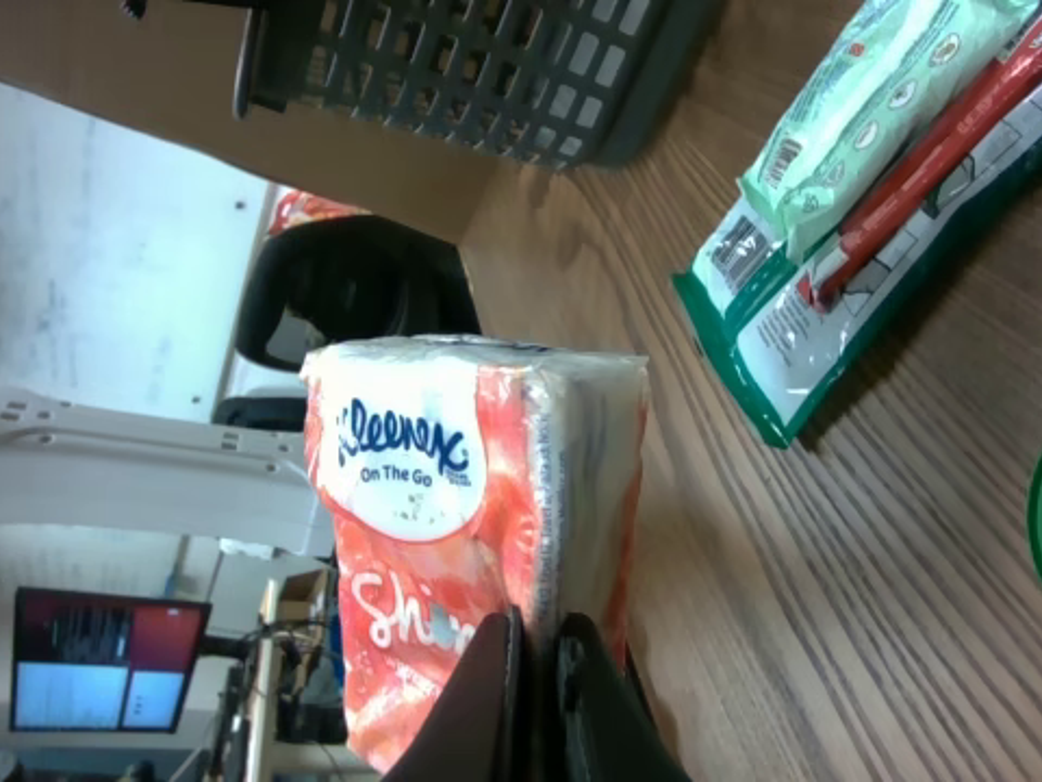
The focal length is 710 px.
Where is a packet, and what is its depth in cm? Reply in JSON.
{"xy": [476, 435], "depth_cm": 9.6}
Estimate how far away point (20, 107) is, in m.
2.229
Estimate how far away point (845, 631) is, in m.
0.284
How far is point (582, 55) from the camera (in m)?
0.478
